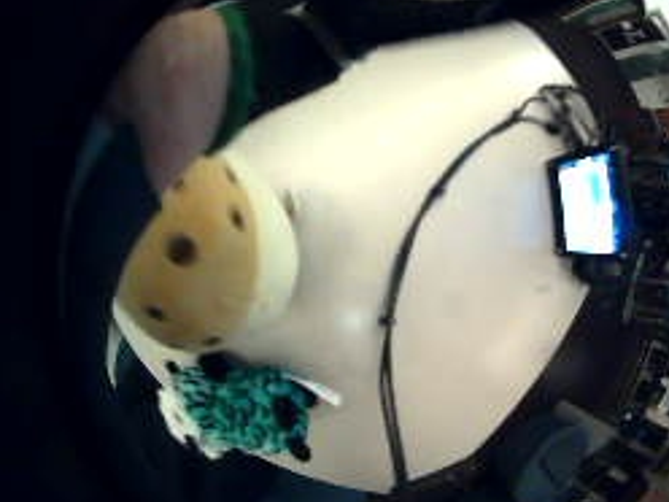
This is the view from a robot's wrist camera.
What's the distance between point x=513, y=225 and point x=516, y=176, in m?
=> approx. 0.068 m
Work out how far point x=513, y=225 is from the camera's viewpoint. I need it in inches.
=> approx. 7.8 in
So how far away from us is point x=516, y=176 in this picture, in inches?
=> approx. 7.9 in
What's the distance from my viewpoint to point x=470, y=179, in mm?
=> approx. 204 mm
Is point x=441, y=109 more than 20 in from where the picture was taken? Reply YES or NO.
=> NO
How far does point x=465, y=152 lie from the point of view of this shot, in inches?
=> approx. 7.6 in
